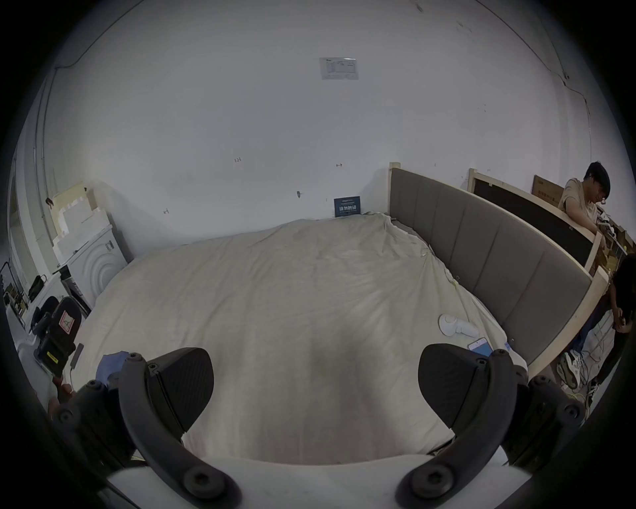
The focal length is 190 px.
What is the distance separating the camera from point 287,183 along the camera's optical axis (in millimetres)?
1110

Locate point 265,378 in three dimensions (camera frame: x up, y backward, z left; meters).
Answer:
(-0.314, -0.398, 0.135)

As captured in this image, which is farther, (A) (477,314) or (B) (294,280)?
(B) (294,280)

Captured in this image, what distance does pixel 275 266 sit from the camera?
31.07 inches

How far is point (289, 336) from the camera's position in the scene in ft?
1.656

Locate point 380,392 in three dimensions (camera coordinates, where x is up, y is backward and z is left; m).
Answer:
(-0.317, -0.344, -0.143)

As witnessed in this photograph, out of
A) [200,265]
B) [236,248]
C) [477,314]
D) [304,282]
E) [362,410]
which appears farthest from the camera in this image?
[236,248]

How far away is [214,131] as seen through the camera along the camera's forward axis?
863mm

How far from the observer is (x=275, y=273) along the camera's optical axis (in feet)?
2.454

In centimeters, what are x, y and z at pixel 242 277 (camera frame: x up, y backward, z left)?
(-9.4, -74.9, 32.0)

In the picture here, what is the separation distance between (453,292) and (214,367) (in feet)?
2.573

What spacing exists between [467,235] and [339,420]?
667 mm

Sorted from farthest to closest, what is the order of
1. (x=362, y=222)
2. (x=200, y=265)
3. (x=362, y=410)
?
(x=362, y=222) > (x=200, y=265) > (x=362, y=410)

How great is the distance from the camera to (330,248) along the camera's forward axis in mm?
869

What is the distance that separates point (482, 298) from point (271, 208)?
3.927 ft

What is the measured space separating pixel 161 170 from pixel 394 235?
1525mm

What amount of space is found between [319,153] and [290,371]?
1.106 metres

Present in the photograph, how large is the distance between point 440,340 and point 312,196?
1.045m

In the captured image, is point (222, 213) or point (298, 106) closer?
point (298, 106)

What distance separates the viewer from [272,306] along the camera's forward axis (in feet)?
1.983

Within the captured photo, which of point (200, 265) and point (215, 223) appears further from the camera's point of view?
point (215, 223)

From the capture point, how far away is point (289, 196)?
1.153m

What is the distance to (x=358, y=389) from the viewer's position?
36.0cm
